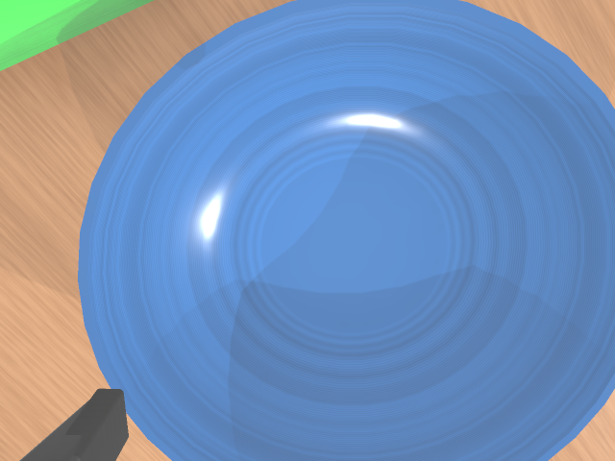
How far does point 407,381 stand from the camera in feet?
0.697

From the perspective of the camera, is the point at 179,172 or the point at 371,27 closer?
the point at 371,27

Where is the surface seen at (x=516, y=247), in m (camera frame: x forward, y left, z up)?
(0.194, -0.078, -0.006)

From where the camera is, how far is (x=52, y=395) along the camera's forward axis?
0.230 metres

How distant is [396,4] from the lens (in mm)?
134

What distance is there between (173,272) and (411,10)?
118mm

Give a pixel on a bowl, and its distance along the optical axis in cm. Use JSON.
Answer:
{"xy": [368, 241], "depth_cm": 20.4}

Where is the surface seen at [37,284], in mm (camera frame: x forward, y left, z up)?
(214, 111, -22)

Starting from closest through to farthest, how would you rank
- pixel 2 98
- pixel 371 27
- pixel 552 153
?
pixel 371 27 < pixel 552 153 < pixel 2 98

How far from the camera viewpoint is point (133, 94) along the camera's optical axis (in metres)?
0.190

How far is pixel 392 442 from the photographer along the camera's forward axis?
20.3 cm

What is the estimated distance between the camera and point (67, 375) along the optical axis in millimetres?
227

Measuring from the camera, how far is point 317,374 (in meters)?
0.215

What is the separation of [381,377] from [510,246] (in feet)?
0.244

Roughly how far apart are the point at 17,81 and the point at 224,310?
0.373 feet

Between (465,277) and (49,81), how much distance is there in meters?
0.174

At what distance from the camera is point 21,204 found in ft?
0.666
